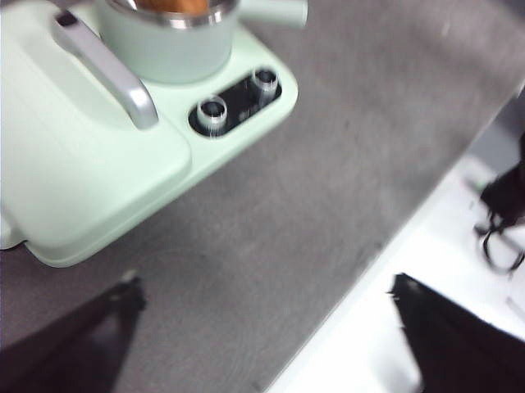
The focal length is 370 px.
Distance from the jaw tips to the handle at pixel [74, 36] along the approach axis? 10.7 in
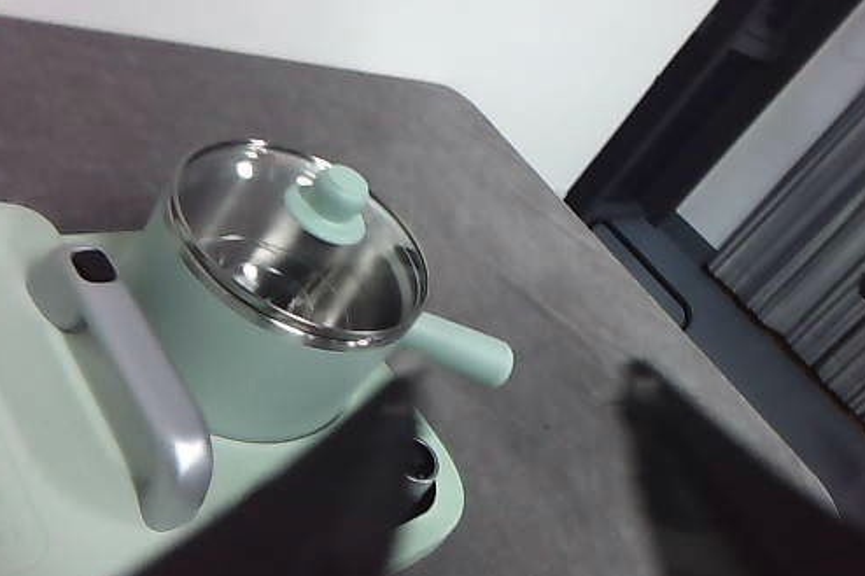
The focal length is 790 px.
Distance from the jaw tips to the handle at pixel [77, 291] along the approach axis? 8.5 in
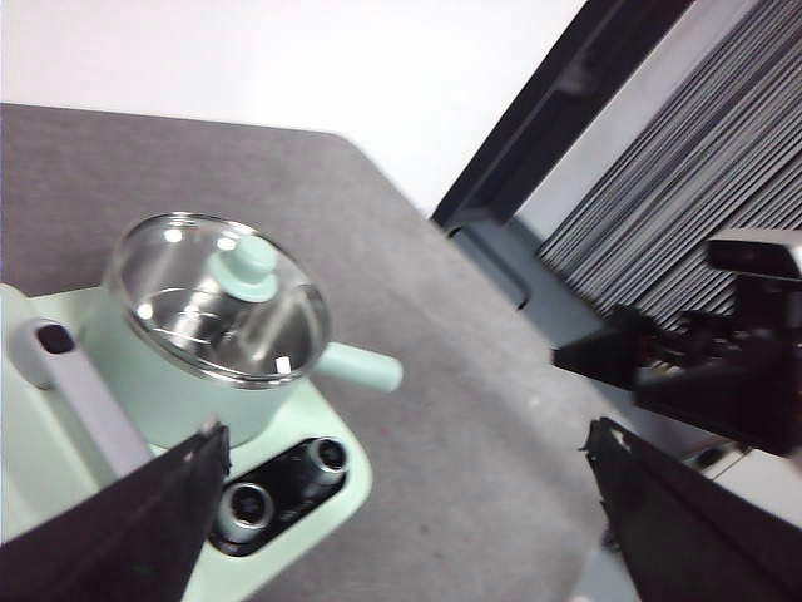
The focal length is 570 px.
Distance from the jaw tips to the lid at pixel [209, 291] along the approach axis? 10.2 in
